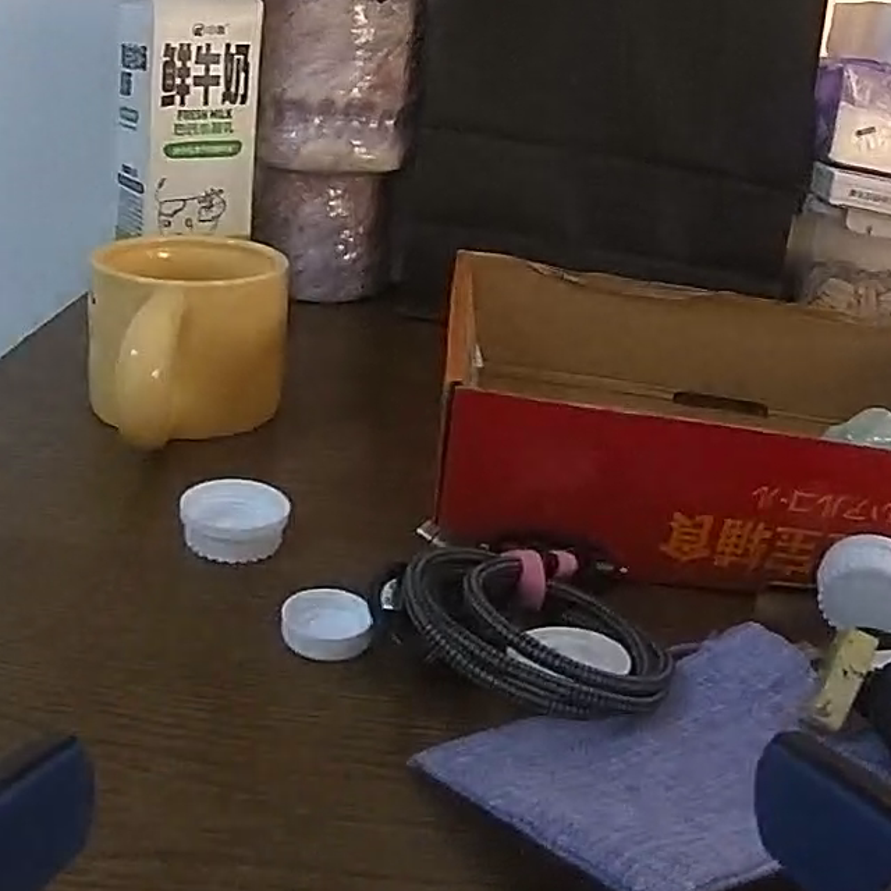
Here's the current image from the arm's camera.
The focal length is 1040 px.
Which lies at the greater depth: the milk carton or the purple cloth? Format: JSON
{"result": "milk carton"}
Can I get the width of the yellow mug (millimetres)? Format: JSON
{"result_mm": 93}
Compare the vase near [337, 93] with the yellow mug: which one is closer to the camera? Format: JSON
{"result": "yellow mug"}
